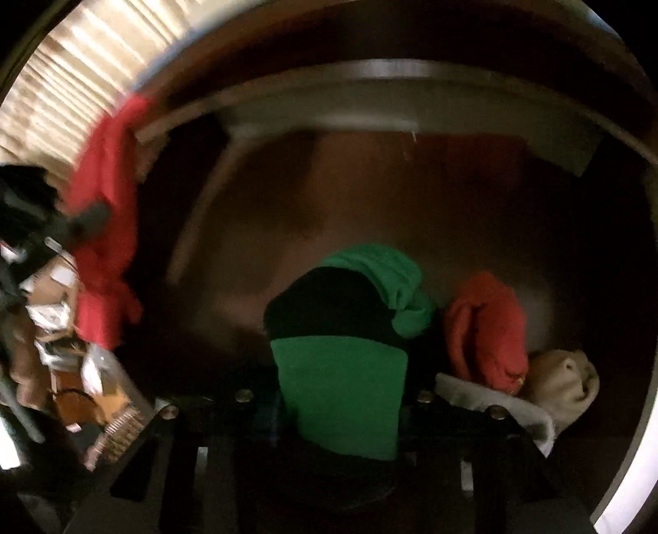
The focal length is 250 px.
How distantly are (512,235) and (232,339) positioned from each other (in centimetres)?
23.0

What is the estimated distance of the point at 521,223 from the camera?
0.135m

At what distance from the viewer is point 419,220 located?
0.544ft

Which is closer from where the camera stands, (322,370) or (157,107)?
(322,370)

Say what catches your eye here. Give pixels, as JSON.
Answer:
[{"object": "lifted red underwear", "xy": [103, 247]}]

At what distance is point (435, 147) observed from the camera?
0.570ft

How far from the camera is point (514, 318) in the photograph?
0.081 metres

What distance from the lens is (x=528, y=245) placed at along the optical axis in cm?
13.0

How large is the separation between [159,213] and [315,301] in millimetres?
245

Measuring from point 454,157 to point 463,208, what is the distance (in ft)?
0.123

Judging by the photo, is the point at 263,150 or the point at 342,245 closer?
the point at 342,245

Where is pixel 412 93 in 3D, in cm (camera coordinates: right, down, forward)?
(6.2, -14.4, 14.5)

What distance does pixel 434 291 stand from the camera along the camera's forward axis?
152 millimetres

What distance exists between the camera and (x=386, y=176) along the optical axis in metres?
0.184

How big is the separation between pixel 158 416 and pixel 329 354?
2.54 inches

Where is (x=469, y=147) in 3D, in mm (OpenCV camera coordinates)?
(97, -95, 139)

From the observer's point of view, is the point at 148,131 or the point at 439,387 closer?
the point at 439,387

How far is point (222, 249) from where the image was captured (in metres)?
0.227
